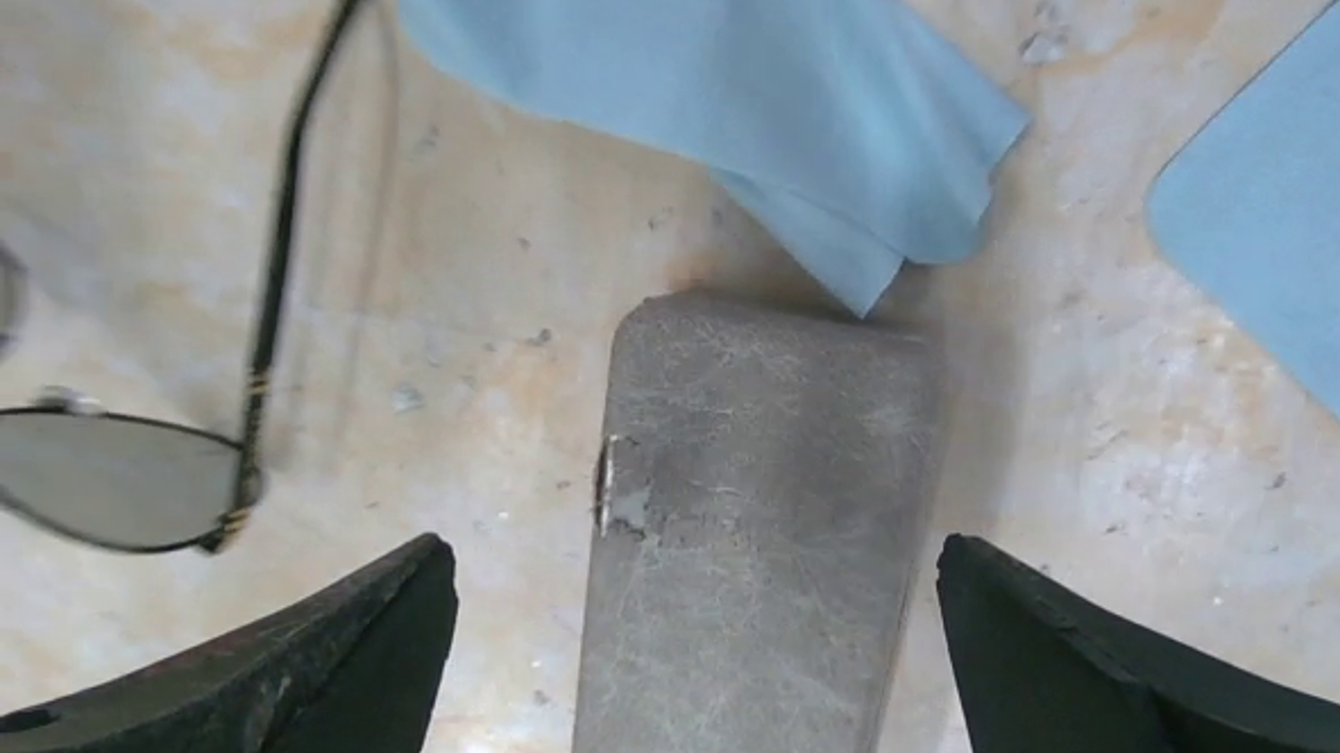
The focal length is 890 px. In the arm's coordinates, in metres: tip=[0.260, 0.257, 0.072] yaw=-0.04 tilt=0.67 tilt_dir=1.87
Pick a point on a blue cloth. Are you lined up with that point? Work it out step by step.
Blue cloth: pixel (651, 14)
Going straight down, the gripper lands at: (743, 497)
Gap right in the picture ≈ -0.025 m
Gap up in the picture ≈ 0.094 m
Picture right, in the arm's axes = (cos(yaw), sin(yaw)) = (cos(-0.04), sin(-0.04)) = (0.999, -0.040)
Picture up, in the arm's axes = (-sin(yaw), cos(yaw)) = (0.040, 0.999)
Move = gap right × picture right + gap up × picture up = -0.025 × (0.999, -0.040) + 0.094 × (0.040, 0.999) = (-0.021, 0.095) m
New position = tip + move = (0.260, 0.257) + (-0.021, 0.095) = (0.239, 0.352) m
Length of the move = √((-0.021)² + 0.095²) = 0.097 m
Lined up (within 0.02 m)? 0.097 ≥ 0.02, so no
